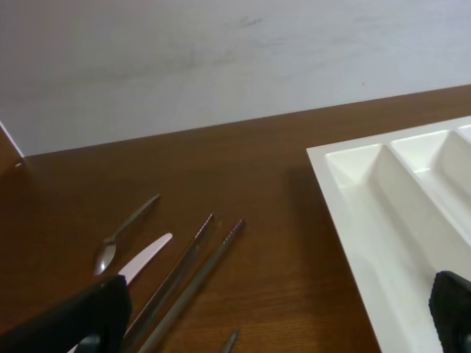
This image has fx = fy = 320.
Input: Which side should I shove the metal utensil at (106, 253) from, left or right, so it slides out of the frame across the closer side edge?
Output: right
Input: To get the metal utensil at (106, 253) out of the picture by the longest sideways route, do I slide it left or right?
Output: right
